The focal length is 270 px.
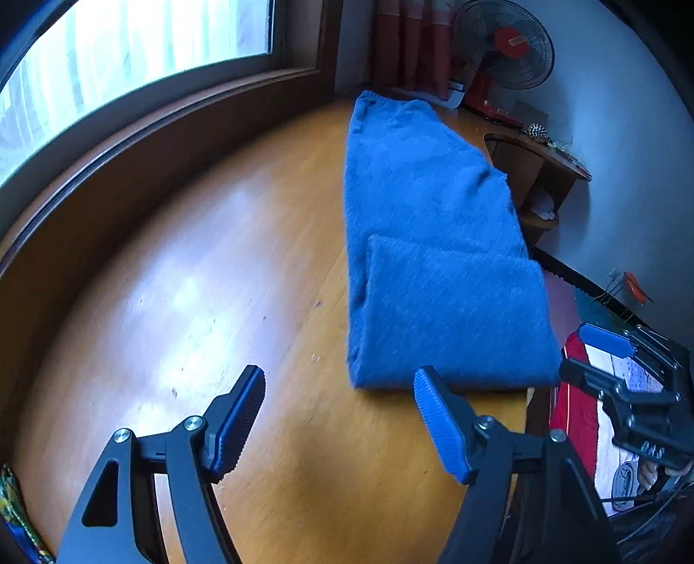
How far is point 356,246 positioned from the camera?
0.765ft

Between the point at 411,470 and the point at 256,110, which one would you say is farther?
the point at 256,110

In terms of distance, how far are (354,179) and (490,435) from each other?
0.960 feet

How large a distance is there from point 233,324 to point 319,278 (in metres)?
0.078

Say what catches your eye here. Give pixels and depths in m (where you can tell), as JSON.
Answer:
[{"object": "red fan", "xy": [503, 48]}, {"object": "small wooden side table", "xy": [538, 169], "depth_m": 0.743}, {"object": "wooden sill", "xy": [152, 117], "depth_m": 0.227}, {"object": "blue knit garment", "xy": [427, 217], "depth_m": 0.263}]

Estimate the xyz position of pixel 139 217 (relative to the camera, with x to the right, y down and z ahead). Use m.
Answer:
(-0.242, -0.097, 0.244)

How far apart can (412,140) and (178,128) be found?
34.9cm

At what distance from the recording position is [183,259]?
0.714 ft

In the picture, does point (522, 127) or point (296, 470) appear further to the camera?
point (522, 127)

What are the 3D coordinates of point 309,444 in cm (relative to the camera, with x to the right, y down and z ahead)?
(-1.9, 9.1, 14.8)

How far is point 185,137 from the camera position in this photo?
0.256 m

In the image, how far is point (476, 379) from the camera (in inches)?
5.86

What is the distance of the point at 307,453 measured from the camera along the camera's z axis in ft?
0.474

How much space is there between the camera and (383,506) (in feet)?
0.417

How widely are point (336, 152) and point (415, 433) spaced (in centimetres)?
36.8

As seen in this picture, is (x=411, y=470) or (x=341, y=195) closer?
(x=411, y=470)

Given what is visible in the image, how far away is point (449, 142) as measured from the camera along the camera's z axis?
1.237 ft

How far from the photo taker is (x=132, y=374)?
0.503 feet
